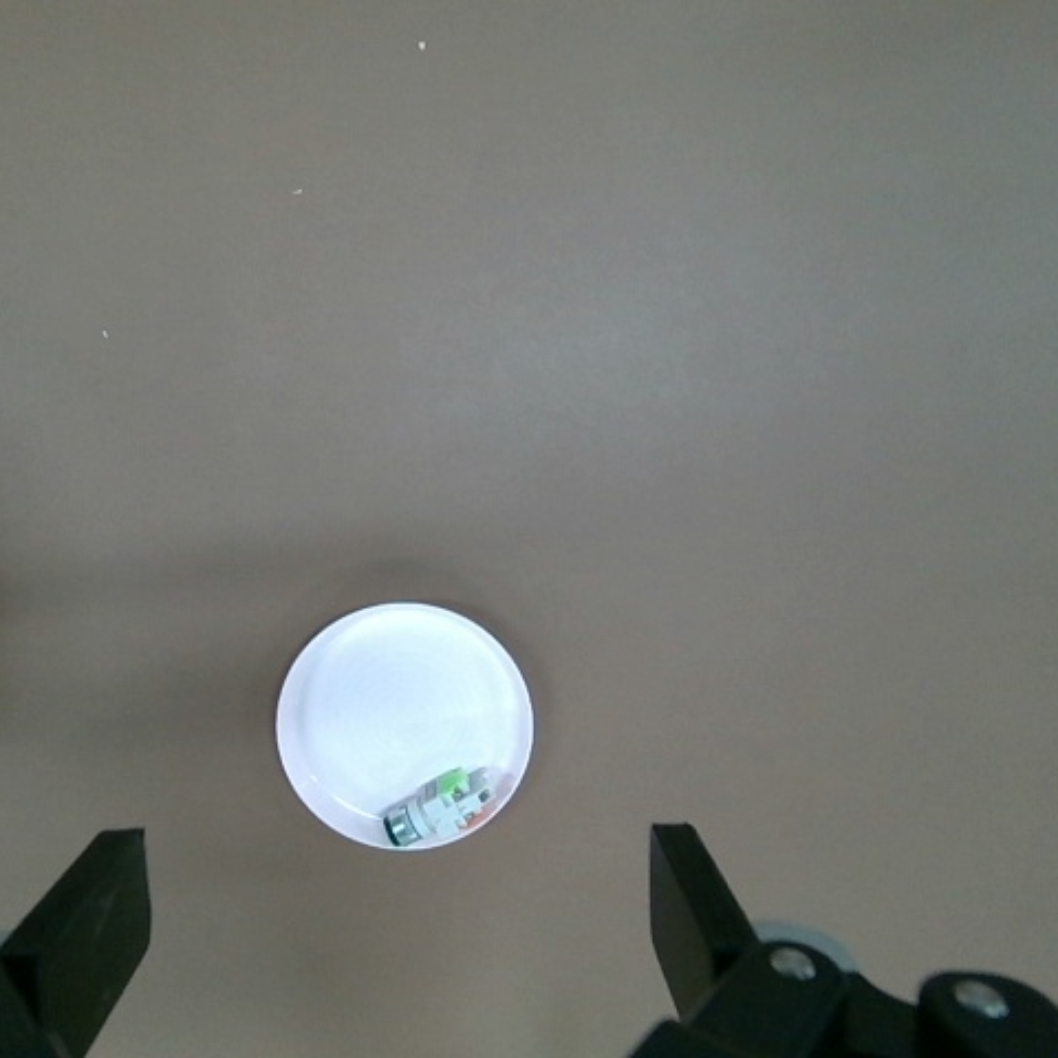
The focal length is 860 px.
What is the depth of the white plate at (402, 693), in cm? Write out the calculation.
True size ~ 18.4 cm
Edge pixels: (280, 756), (526, 686)
Size in pixels = sqrt((526 - 280)**2 + (756 - 686)**2) = 256 px
Depth = focal length * true size / size in pixels = 860 * 18.4 / 256 = 61.8 cm
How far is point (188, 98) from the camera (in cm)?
57.5
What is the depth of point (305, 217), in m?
0.585
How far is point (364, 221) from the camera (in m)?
0.586
